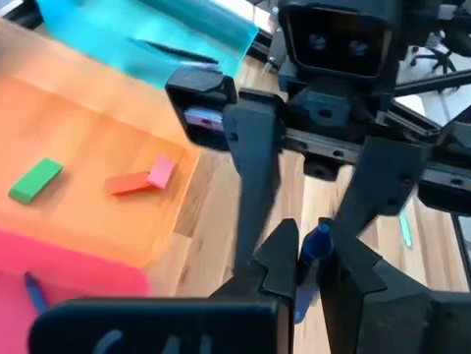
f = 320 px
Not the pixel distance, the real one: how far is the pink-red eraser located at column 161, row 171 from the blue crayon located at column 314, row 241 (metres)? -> 0.309 meters
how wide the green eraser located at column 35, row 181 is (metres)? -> 0.024 meters
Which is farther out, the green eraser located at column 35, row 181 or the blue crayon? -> the green eraser
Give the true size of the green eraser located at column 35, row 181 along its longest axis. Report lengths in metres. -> 0.048 meters
